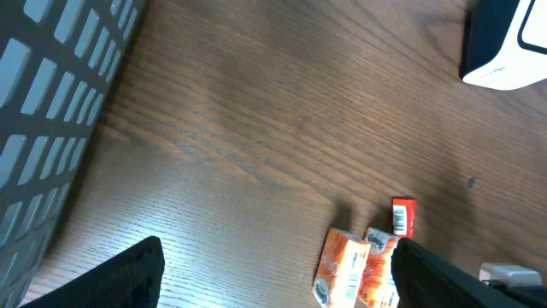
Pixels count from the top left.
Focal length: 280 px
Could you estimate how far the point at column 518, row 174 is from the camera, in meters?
0.373

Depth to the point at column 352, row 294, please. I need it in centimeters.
25.8

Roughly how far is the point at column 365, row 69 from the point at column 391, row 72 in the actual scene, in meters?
0.035

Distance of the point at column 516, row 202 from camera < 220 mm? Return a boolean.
false

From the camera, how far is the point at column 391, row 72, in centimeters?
32.8

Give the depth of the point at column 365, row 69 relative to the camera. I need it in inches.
12.6

